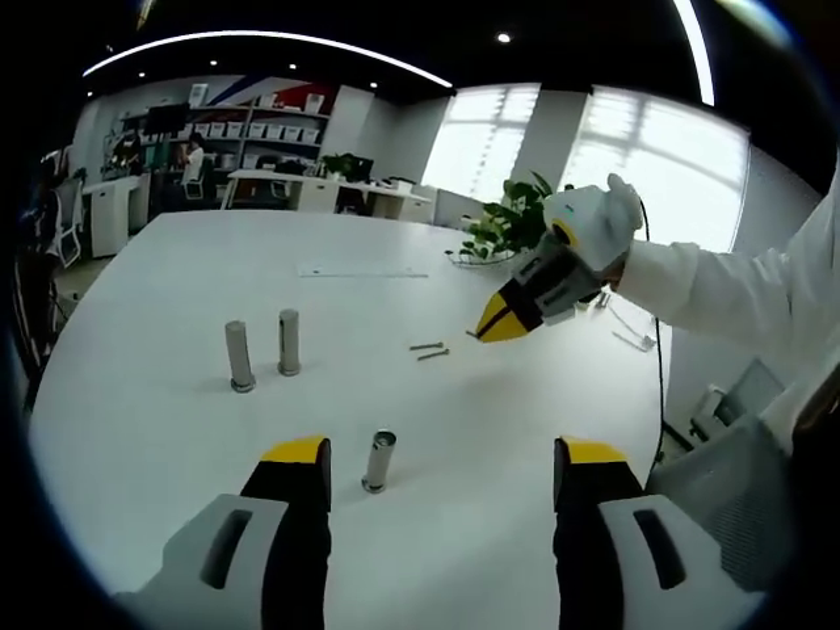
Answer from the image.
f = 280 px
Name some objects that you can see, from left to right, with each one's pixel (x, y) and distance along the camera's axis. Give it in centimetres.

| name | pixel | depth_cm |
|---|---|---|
| metal cylinder | [243, 379] | 20.3 |
| white storage box | [250, 160] | 346.6 |
| metal cylinder | [289, 364] | 24.3 |
| green potted plant | [337, 166] | 277.8 |
| metal cylinder | [383, 441] | 15.2 |
| white desk | [387, 202] | 325.3 |
| green potted plant | [515, 225] | 80.3 |

